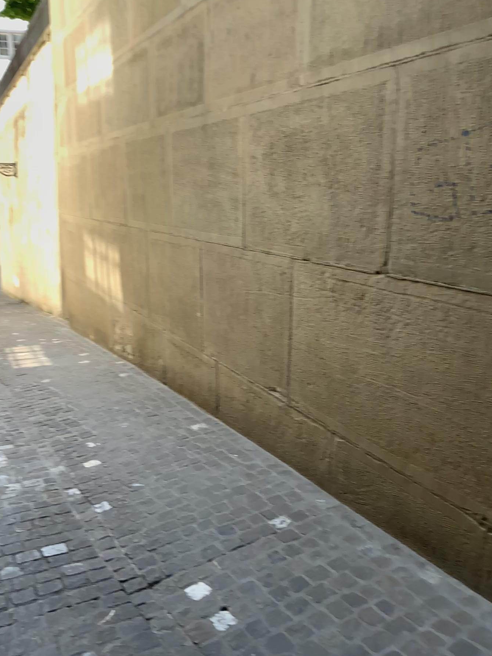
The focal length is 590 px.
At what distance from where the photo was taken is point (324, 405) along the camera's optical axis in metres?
3.22

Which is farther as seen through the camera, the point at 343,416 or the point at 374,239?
the point at 343,416

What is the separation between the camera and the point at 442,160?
90.1 inches

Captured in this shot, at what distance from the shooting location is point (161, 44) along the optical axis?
4.87 m

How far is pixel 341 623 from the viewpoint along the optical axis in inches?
88.4

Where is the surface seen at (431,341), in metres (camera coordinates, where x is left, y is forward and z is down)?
(-0.77, 2.44, 0.06)

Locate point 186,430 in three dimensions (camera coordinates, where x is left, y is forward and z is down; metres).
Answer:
(0.44, 4.37, 0.76)

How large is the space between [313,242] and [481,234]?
1118 millimetres

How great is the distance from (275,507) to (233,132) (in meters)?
2.35

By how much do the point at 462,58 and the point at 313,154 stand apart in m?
1.01

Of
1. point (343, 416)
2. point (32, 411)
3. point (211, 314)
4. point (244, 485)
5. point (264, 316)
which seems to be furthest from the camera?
point (32, 411)

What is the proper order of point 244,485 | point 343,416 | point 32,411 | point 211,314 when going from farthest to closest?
point 32,411, point 211,314, point 244,485, point 343,416

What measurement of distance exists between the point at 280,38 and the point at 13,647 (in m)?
3.16

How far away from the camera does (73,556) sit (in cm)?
280

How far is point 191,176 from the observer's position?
4.48 m

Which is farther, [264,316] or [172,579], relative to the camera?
[264,316]

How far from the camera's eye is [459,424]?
235 cm

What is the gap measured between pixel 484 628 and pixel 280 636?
76cm

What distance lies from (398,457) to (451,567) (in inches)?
19.7

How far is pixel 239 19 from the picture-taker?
3.64 m

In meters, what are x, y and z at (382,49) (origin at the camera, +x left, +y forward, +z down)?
(-0.59, 2.53, -1.20)

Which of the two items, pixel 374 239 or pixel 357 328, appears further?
pixel 357 328

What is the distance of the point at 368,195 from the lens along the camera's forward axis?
2705 mm
